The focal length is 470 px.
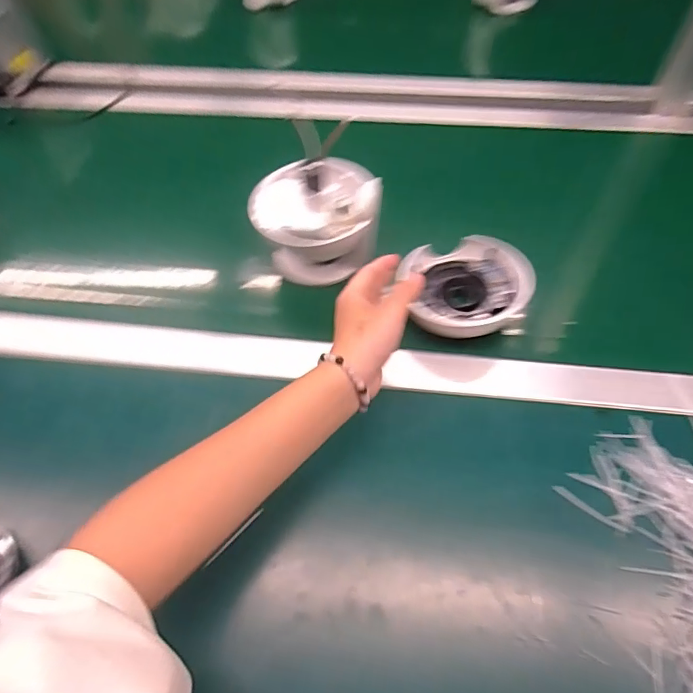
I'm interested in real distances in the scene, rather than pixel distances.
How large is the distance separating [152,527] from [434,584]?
0.650ft

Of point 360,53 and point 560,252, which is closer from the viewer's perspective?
point 560,252

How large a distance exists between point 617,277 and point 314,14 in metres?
0.828

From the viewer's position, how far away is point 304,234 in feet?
1.461

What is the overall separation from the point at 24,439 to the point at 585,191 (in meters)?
0.914

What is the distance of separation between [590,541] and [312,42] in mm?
1084

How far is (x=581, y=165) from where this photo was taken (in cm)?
82.6

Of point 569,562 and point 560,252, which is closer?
point 569,562

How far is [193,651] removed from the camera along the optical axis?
303 millimetres

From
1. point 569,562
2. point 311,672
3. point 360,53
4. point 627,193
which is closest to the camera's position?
point 311,672

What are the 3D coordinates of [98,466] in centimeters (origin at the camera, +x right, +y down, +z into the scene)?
(-21.1, 10.2, 39.9)

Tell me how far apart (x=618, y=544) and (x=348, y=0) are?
111.4 centimetres

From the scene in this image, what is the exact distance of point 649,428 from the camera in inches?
15.48

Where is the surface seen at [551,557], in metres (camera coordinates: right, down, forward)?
(0.148, 0.152, 0.339)

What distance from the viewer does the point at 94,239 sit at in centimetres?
83.5

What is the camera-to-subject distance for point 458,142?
884mm

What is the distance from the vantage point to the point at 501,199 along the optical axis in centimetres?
93.4

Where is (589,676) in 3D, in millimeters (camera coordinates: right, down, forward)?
(157, 213, 304)

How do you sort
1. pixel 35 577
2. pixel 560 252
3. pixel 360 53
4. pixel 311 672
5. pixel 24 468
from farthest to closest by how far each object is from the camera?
1. pixel 360 53
2. pixel 560 252
3. pixel 24 468
4. pixel 311 672
5. pixel 35 577

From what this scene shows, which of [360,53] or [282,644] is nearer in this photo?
[282,644]

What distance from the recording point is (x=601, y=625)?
319 mm

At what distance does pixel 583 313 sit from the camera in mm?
988

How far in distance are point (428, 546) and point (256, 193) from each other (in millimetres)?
362
